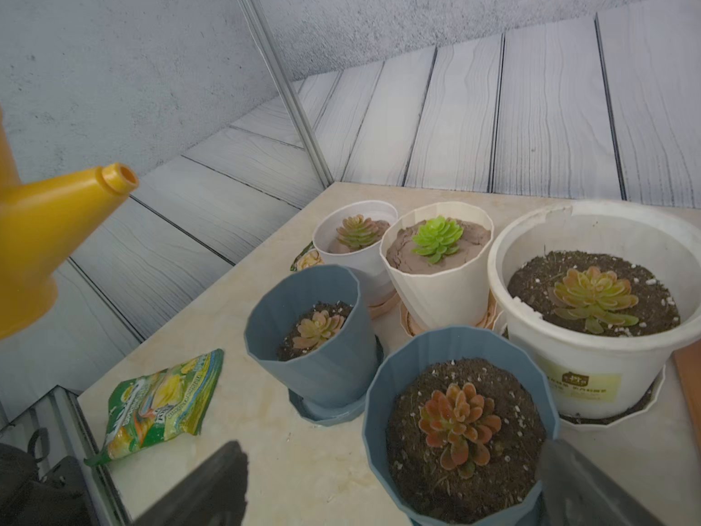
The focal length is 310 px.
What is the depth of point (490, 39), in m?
0.499
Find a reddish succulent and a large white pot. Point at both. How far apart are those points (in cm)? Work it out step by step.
Reddish succulent: at (458, 422), depth: about 22.0 cm
Large white pot: at (601, 371), depth: about 23.1 cm
Difference in the image plane: about 11.4 cm
Depth difference = 23.1 - 22.0 = 1.1 cm
Straight-line distance = sqrt(difference in the image plane^2 + depth difference^2) = sqrt(11.4^2 + 1.1^2) = 11.5 cm
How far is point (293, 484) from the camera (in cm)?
33.6
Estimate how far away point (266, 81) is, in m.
0.750
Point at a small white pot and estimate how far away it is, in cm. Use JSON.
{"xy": [443, 297], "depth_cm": 33.1}
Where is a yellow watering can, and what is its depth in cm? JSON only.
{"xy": [86, 193], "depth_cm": 16.3}
